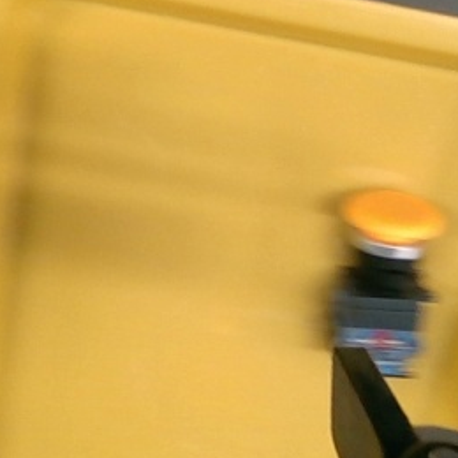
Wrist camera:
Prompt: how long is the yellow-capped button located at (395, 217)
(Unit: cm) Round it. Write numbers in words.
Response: four centimetres

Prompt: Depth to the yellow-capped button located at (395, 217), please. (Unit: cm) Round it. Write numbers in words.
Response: twenty-eight centimetres

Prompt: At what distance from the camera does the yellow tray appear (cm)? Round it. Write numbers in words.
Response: thirty-one centimetres

